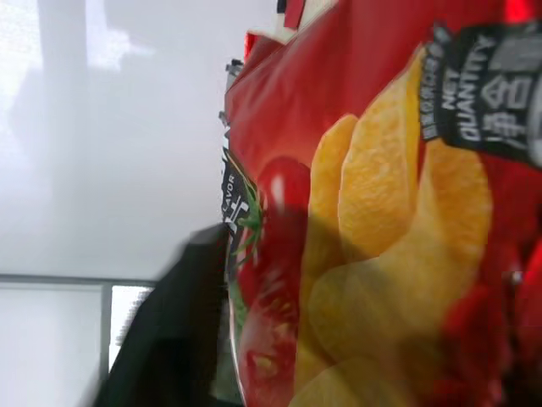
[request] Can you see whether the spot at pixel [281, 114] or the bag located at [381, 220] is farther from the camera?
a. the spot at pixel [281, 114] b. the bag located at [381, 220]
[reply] a
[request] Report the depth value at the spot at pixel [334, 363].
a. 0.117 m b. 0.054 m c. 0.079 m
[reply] c
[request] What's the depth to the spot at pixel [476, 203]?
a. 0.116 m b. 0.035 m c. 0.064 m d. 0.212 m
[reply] c
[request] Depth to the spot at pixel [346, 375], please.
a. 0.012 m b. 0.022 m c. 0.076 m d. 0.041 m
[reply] c
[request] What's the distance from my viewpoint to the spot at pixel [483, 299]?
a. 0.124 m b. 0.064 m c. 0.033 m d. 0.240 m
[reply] b
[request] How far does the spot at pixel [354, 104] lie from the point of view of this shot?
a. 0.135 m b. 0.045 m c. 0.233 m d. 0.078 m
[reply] d
